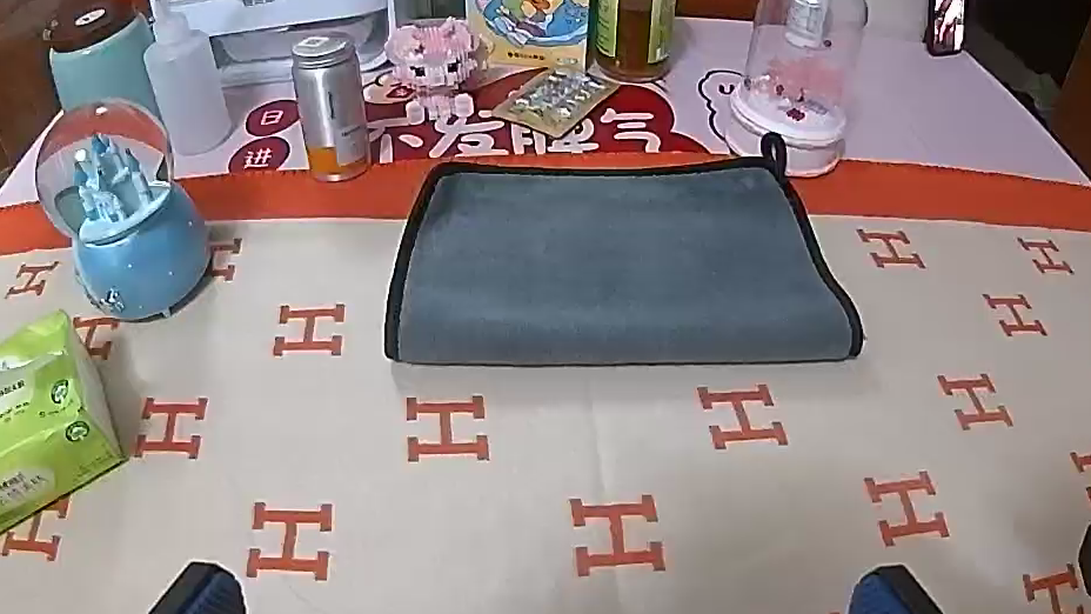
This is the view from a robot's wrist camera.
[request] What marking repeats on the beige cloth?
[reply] Orange letter H shapes
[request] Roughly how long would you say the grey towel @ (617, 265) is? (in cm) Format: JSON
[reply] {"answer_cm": 29.8}
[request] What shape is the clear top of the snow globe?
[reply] It is round like a ball.
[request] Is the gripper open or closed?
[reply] The gripper is open, with its two fingertips far apart.
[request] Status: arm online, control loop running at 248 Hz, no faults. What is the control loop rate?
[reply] 248 Hz
